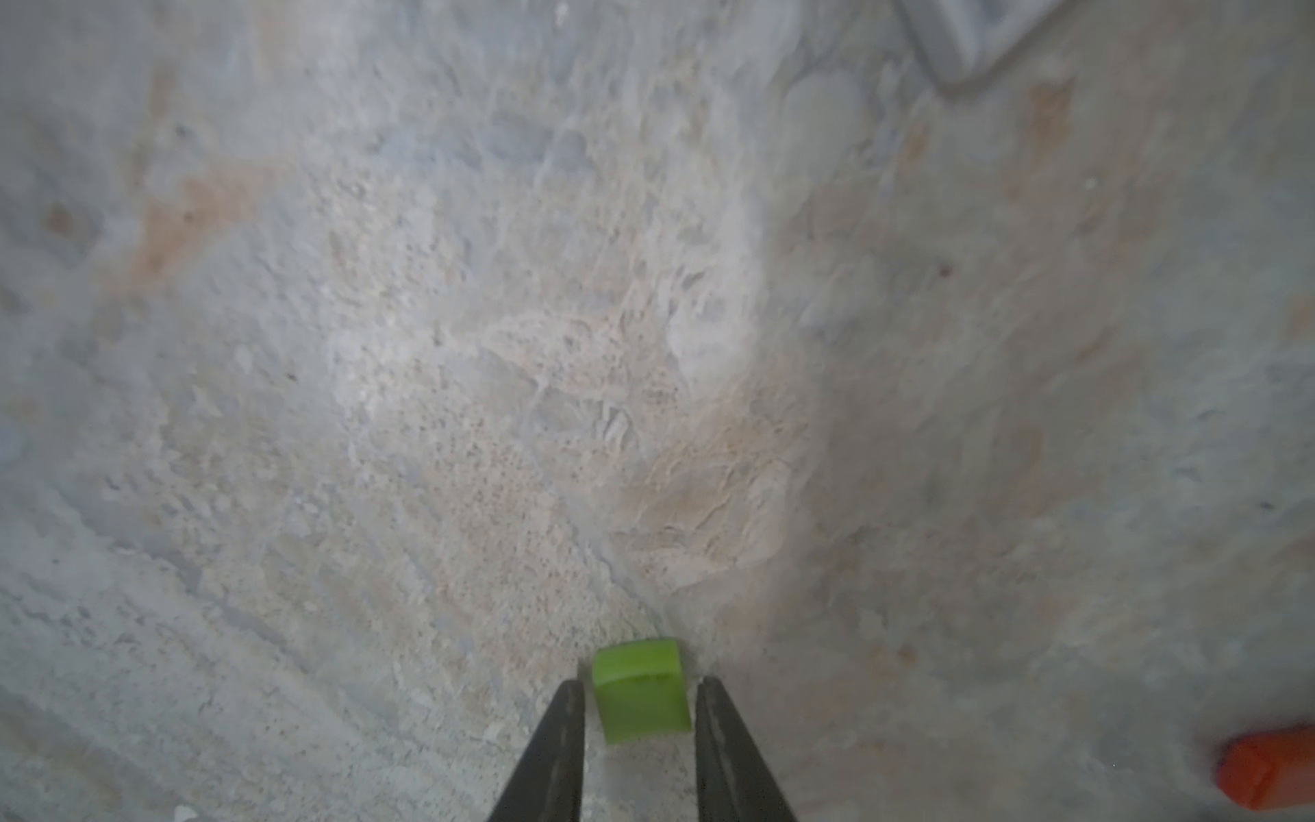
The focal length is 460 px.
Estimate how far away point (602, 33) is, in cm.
6.3
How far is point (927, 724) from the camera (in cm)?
11.1
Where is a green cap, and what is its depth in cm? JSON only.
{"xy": [642, 700], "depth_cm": 9.2}
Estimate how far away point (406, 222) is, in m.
0.070
